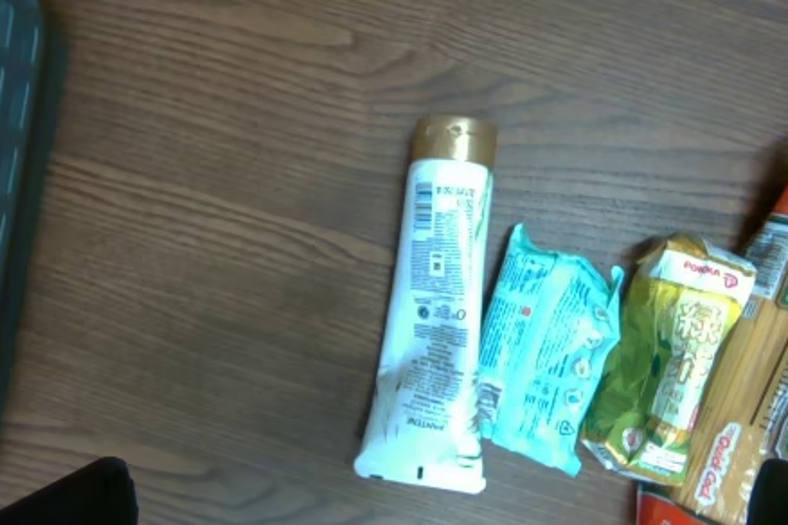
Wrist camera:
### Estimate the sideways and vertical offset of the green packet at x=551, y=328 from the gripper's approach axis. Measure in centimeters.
right 7.0cm / down 10.0cm

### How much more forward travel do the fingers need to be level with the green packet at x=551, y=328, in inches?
roughly 8.9in

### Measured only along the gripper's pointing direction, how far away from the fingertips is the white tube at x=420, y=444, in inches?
roughly 7.3in

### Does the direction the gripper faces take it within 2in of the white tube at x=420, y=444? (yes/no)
no

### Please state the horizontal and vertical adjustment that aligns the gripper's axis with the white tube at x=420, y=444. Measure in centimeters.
left 0.6cm / down 15.4cm

